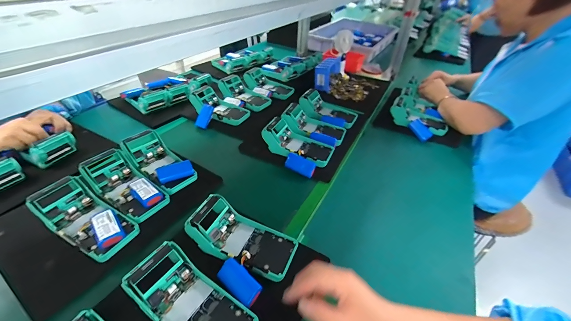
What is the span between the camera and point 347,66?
1153 millimetres

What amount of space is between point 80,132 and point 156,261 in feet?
1.856

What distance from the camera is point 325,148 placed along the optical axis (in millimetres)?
668

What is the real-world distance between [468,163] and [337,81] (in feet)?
1.711

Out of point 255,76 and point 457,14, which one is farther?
point 457,14

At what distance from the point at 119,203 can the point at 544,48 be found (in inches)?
40.69

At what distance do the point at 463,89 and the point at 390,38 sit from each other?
0.564m

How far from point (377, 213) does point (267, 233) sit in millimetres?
708

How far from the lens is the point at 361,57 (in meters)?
1.178

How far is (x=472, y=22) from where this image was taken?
179.8 cm

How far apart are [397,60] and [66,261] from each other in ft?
3.983

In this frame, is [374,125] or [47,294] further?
[374,125]

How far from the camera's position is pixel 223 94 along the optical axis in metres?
0.853

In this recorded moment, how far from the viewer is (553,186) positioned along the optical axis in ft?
5.494

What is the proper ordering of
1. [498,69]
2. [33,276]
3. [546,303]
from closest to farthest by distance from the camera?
1. [33,276]
2. [498,69]
3. [546,303]

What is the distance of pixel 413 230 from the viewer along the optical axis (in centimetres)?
99.2

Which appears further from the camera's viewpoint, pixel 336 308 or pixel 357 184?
pixel 357 184

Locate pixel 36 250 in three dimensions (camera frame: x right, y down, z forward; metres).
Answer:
(-0.397, 0.143, 0.417)

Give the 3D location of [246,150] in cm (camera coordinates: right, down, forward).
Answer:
(-10.0, -2.5, 67.1)

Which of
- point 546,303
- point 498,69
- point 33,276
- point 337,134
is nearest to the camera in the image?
point 33,276

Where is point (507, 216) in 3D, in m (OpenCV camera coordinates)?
(0.749, 0.190, 0.883)

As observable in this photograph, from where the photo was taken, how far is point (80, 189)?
46.5 cm

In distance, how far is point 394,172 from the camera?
92.3 centimetres
